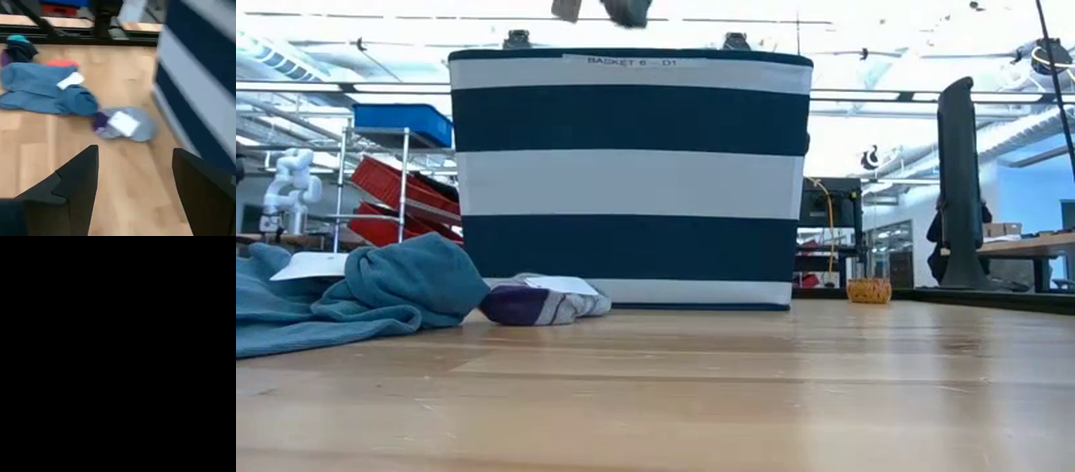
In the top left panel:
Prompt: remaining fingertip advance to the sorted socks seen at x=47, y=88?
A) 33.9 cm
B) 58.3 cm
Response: A) 33.9 cm

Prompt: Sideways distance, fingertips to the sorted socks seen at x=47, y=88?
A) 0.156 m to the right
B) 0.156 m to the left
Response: B) 0.156 m to the left

